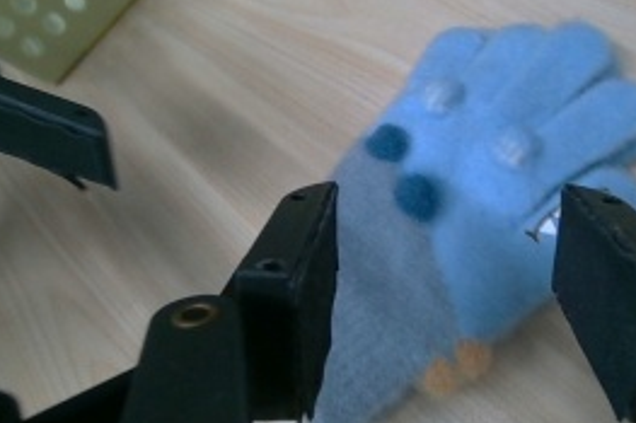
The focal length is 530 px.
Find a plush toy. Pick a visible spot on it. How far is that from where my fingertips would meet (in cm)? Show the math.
Where the fingertips would meet: pixel (436, 224), depth ≈ 11.2 cm
Plush toy: pixel (516, 117), depth ≈ 15.6 cm
Forward = object depth - fingertip depth = 15.6 - 11.2 = 4.4 cm
Right of the fingertips ≈ 2.7 cm
Down from the fingertips ≈ -2.9 cm
Total distance = sqrt(forward^2 + right^2 + down^2) = sqrt(4.4^2 + 2.7^2 + (-2.9)^2) = 5.9 cm
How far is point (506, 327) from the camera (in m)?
0.149
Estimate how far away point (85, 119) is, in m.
0.145
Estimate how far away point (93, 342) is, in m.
0.201
